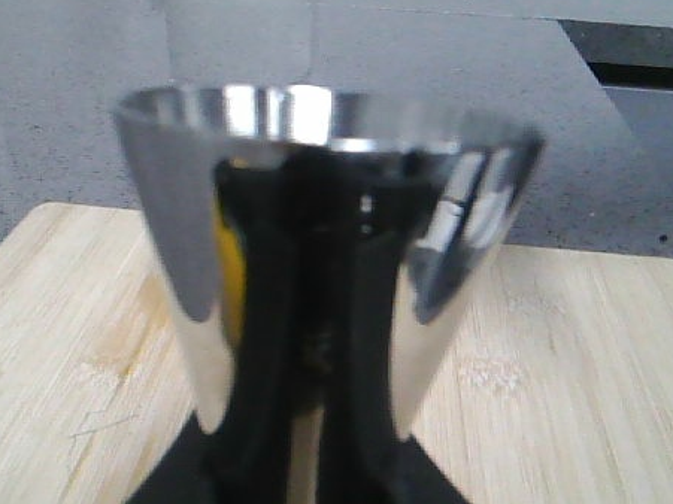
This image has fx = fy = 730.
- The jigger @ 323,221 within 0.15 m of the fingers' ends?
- Yes
